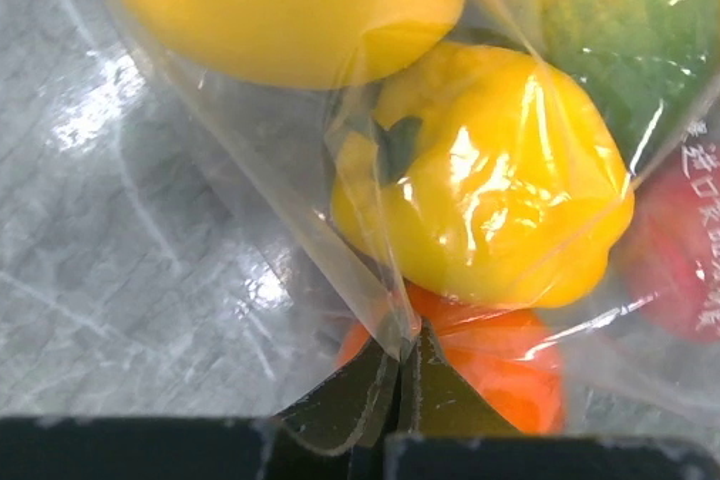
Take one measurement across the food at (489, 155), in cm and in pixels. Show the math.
Real span ≈ 6.5 cm
Edge pixels: (425, 287), (537, 61)
Apparent span = √((537 - 425)² + (287 - 61)²) = 252 px
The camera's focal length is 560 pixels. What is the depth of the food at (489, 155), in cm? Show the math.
Distance = focal length × real span / apparent span = 560 × 6.5 / 252 = 14.4 cm
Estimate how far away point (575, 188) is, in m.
0.143
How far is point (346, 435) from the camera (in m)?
0.072
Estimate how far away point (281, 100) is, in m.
0.171
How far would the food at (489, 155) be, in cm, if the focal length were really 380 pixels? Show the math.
Distance = focal length × real span / apparent span = 380 × 6.5 / 252 = 9.8 cm
